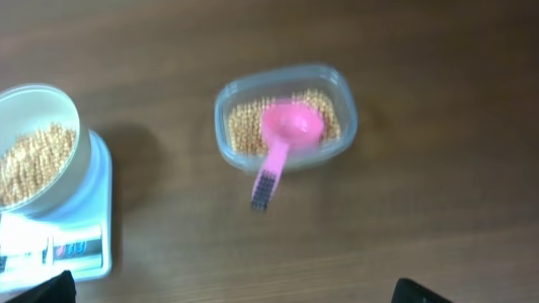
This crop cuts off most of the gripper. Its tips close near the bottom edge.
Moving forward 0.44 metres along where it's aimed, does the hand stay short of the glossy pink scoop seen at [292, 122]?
no
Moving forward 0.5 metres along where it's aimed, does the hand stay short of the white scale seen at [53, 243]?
no
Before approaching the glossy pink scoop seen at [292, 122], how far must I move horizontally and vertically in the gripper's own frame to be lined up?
It's 0.072 metres right and 0.044 metres down in the gripper's frame.
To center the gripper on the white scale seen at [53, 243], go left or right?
The answer is left.
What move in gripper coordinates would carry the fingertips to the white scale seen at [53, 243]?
Using the gripper's own axes, the move from the fingertips to the white scale seen at [53, 243] is 0.231 metres left, 0.183 metres down and 0.267 metres forward.
